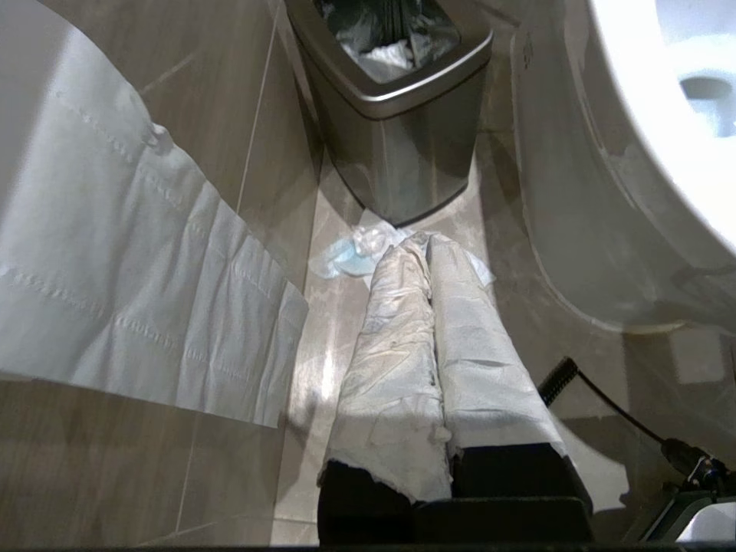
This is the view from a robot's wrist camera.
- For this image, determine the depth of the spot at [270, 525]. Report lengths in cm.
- It's about 64.1 centimetres away.
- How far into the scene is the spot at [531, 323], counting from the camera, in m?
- It's roughly 0.728 metres from the lens.
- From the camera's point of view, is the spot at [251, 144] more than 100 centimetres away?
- no
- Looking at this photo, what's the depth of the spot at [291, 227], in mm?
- It's about 693 millimetres away.
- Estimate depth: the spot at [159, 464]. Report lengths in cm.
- The spot at [159, 464] sits about 38.1 centimetres away.
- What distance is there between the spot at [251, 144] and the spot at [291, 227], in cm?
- My estimate is 17.5 centimetres.
